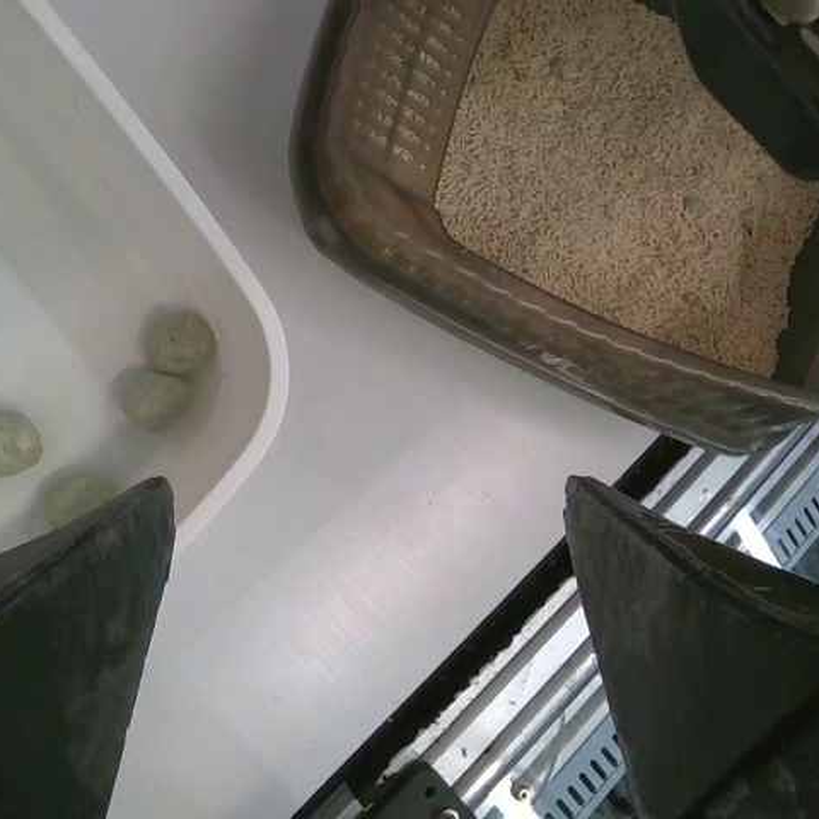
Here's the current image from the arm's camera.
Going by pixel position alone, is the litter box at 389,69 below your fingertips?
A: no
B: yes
A

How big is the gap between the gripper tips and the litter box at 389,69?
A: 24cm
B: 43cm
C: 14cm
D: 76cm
A

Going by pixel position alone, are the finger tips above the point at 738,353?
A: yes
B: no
B

